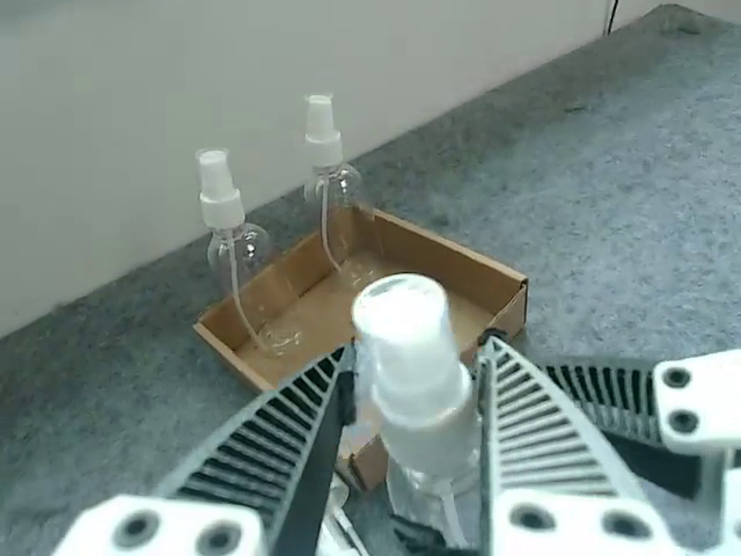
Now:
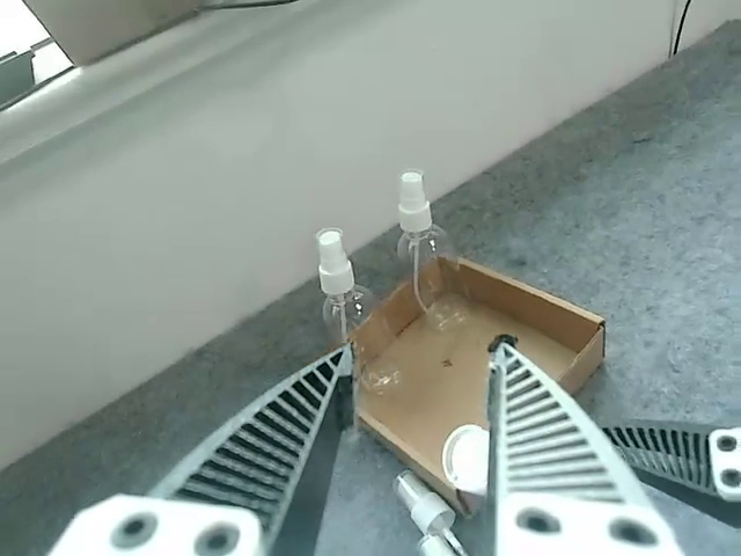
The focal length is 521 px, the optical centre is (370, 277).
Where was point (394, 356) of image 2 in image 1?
[297, 315]
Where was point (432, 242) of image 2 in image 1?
[343, 183]
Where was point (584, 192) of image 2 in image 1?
[513, 156]
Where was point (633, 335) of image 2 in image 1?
[556, 300]
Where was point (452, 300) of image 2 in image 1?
[366, 258]
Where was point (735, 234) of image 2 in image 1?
[662, 203]
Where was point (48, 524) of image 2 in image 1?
out of view
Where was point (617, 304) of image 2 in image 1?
[541, 268]
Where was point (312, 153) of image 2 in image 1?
[216, 80]
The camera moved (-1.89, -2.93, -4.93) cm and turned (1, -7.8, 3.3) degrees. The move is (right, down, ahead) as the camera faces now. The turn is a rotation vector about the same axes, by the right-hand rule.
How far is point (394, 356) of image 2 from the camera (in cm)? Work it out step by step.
In image 1: (297, 315)
Lens distortion: small
Corrected for the turn = (297, 315) rotated by (-1, 7.8, -3.3) degrees = (371, 326)
Disparity in y = 326 - 356 = -30 px
Pixels from centre = 326 - 277 = 49 px
Depth = (focal length * move down - pixels from centre * move ahead) / disparity = (521 * (-2.93) - 49 * (-4.93)) / (-30) = (-1526.53 - (-241.57)) / (-30) = -1284.96 / (-30) = 42.8 cm
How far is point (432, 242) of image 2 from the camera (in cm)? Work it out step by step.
In image 1: (343, 183)
Lens distortion: small
Corrected for the turn = (343, 183) rotated by (-1, 7.8, -3.3) degrees = (409, 192)
Disparity in y = 192 - 242 = -50 px
Pixels from centre = 192 - 277 = -85 px
Depth = (focal length * move down - pixels from centre * move ahead) / disparity = (521 * (-2.93) - (-85) * (-4.93)) / (-50) = (-1526.53 - 419.05) / (-50) = -1945.58 / (-50) = 38.9 cm
